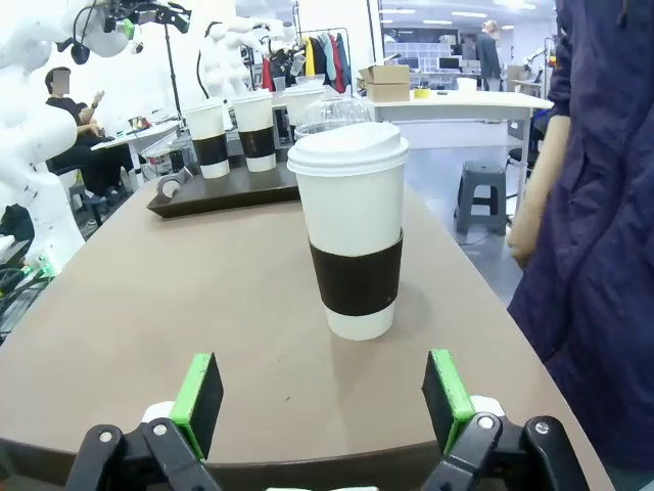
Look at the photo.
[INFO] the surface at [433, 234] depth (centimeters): 47
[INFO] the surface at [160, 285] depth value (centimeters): 42
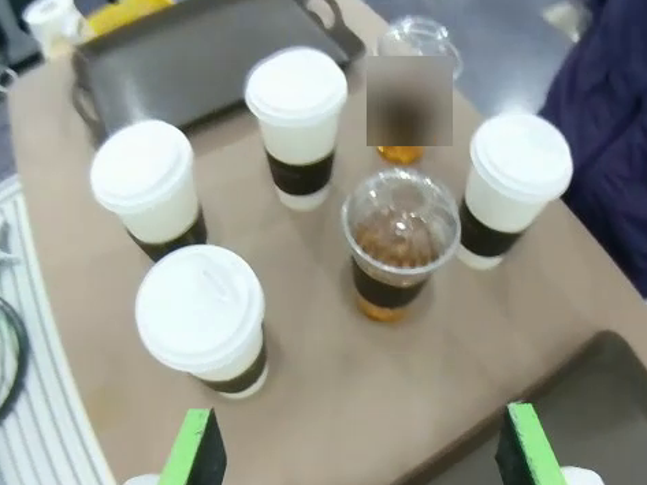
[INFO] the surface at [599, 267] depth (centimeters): 52
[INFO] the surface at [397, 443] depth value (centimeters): 43
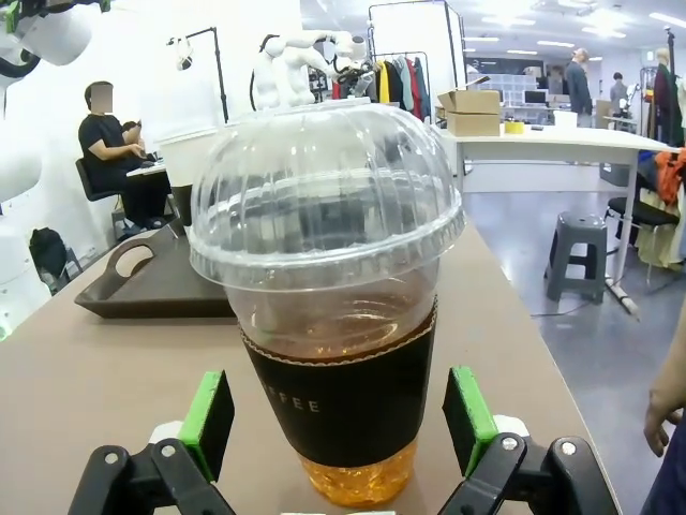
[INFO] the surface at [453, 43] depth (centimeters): 388
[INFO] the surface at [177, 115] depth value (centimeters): 217
